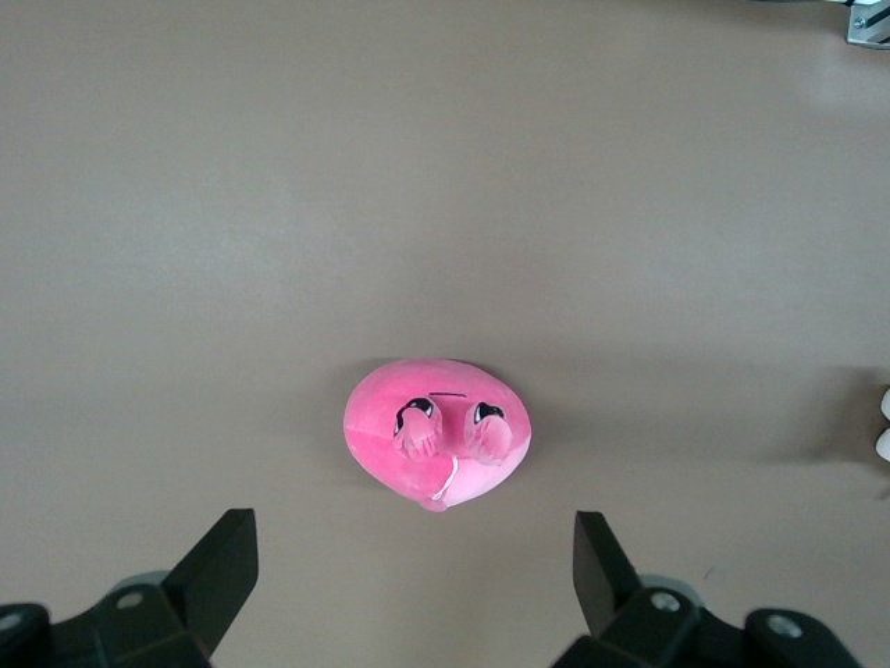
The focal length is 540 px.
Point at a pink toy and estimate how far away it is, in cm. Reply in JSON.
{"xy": [434, 427], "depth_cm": 45.0}
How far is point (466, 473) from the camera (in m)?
0.506
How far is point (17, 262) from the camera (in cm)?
59.3
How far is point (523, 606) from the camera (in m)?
0.661
